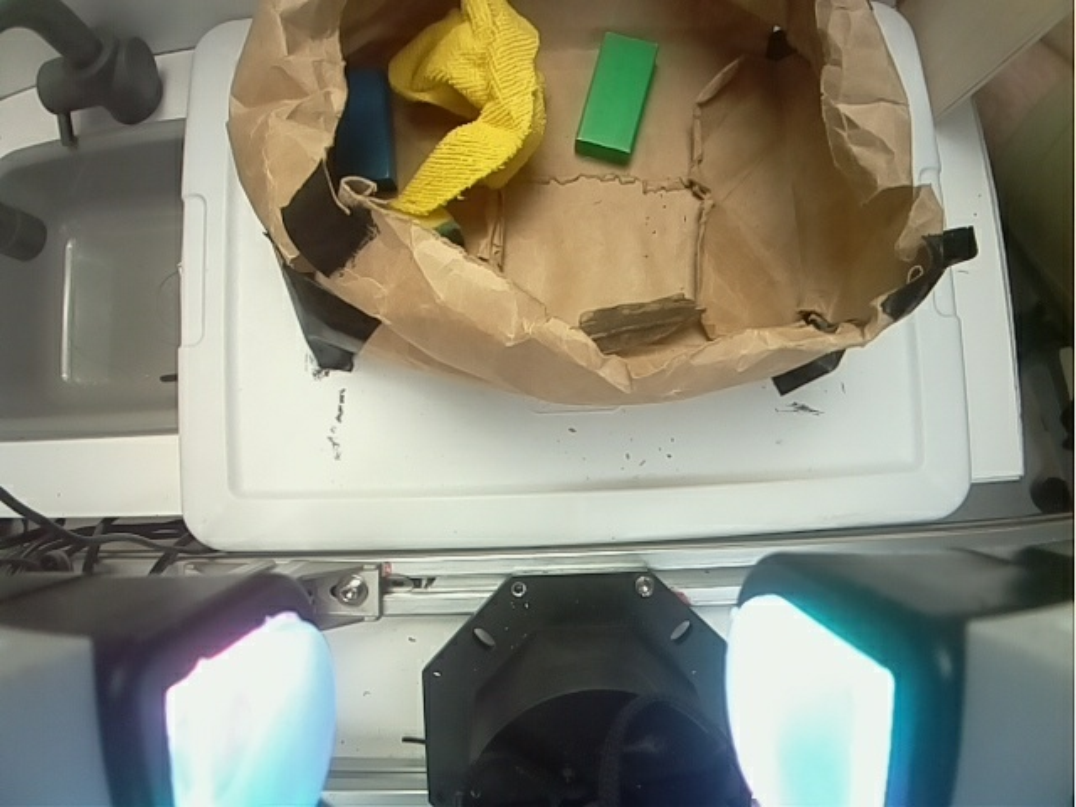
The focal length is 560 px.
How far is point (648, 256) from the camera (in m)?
0.302
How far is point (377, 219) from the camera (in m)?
0.189
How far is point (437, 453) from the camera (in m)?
0.293
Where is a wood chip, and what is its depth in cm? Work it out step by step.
Position in the image: (641, 325)
Edge pixels: (637, 302), (645, 345)
Size in the image = √((645 − 637)² + (345 − 302)²) = 44 px
True size ≈ 2.3 cm
Depth = focal length × true size / size in the image = 560 × 2.3 / 44 = 29.3 cm
